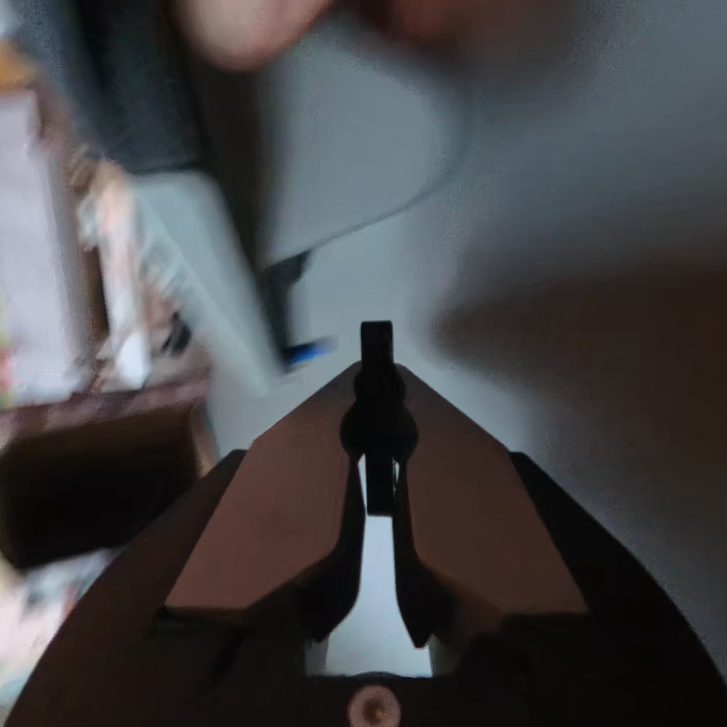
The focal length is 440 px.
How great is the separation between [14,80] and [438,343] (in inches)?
18.77

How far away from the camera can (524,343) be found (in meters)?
0.12

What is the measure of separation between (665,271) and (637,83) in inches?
1.60

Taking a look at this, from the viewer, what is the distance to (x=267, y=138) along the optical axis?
85 mm

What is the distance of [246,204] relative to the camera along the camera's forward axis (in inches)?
3.51

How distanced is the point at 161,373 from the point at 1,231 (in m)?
0.17

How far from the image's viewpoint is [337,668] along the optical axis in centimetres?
23.1

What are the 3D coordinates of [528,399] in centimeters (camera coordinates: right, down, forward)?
(4.8, 1.1, 12.4)

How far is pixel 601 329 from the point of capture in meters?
0.11

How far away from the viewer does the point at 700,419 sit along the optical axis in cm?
9.0

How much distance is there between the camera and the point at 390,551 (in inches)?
7.21

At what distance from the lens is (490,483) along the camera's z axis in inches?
3.30

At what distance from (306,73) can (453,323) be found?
84mm

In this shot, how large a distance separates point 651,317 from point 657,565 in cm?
5.9

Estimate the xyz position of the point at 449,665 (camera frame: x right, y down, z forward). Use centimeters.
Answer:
(1.6, 5.5, 7.3)

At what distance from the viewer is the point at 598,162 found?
0.11 m

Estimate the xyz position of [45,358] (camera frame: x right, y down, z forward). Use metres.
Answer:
(-0.288, -0.001, 0.415)
